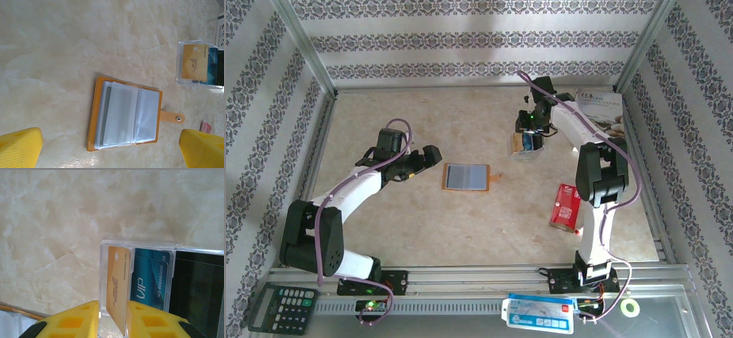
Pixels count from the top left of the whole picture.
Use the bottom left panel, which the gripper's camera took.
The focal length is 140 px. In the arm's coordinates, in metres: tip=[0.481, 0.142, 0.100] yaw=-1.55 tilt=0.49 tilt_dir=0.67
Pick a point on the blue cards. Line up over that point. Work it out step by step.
Blue cards: pixel (150, 282)
Where the gripper would land: (125, 289)
Error right in the picture ≈ 0.023 m
Error up in the picture ≈ 0.010 m
Picture right, in the arm's axes = (cos(yaw), sin(yaw)) = (cos(-1.55), sin(-1.55)) = (0.021, -1.000)
Picture up, in the arm's axes = (-sin(yaw), cos(yaw)) = (1.000, 0.021)
Move = error right × picture right + error up × picture up = 0.023 × (0.021, -1.000) + 0.010 × (1.000, 0.021) = (0.010, -0.023) m
Goal = tip + move = (0.481, 0.142) + (0.010, -0.023) = (0.491, 0.119) m
Distance to move = √(0.010² + (-0.023)²) = 0.025 m
Already lined up (within 0.02 m)? 0.025 ≥ 0.02, so no
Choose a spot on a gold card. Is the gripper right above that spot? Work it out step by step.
Gold card: pixel (118, 282)
Where the gripper would land: (125, 289)
Error right in the picture ≈ -0.010 m
Error up in the picture ≈ 0.004 m
Picture right, in the arm's axes = (cos(yaw), sin(yaw)) = (cos(-1.55), sin(-1.55)) = (0.021, -1.000)
Picture up, in the arm's axes = (-sin(yaw), cos(yaw)) = (1.000, 0.021)
Move = error right × picture right + error up × picture up = -0.010 × (0.021, -1.000) + 0.004 × (1.000, 0.021) = (0.004, 0.010) m
Goal = tip + move = (0.481, 0.142) + (0.004, 0.010) = (0.485, 0.152) m
Distance to move = √(0.004² + 0.010²) = 0.011 m
Lined up (within 0.02 m)? 0.011 < 0.02, so yes
